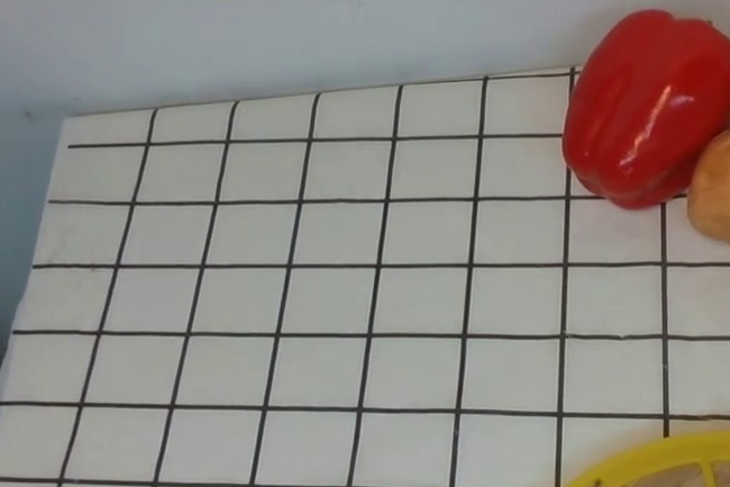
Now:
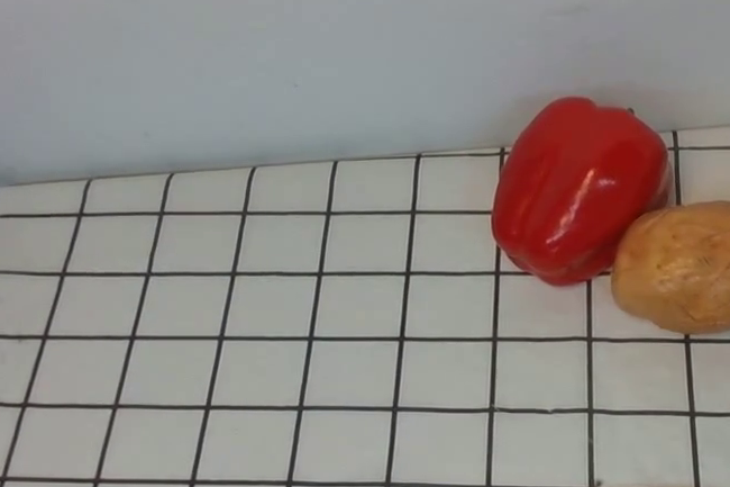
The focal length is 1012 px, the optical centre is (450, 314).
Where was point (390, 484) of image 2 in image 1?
[460, 410]
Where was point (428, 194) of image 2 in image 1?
[496, 117]
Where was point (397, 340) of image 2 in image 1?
[465, 266]
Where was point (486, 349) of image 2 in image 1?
[557, 275]
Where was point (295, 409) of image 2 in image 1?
[365, 337]
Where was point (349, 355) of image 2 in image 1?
[418, 282]
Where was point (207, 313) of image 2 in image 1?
[275, 241]
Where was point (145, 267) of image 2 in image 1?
[213, 195]
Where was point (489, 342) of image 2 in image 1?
[559, 268]
